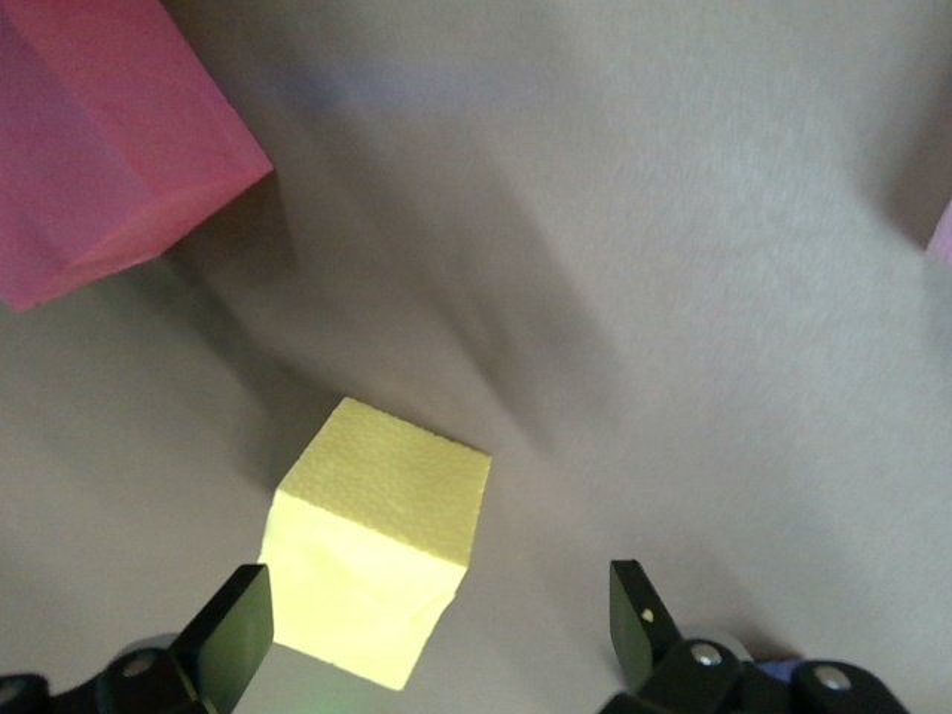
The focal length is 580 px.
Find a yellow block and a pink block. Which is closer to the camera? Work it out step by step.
Yellow block: pixel (375, 509), depth ≈ 17.4 cm
Pink block: pixel (124, 145), depth ≈ 13.0 cm
Compare the depths: 13.0 < 17.4
Closer to the camera: pink block
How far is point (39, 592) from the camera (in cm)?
29.0
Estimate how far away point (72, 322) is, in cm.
22.2
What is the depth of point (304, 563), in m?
0.174
